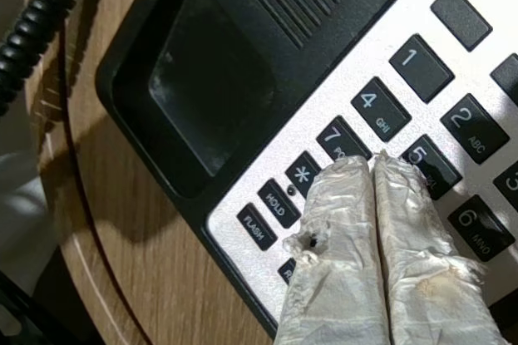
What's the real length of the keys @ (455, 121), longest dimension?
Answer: 0.6 inches
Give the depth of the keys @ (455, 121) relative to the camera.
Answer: 5.1 inches
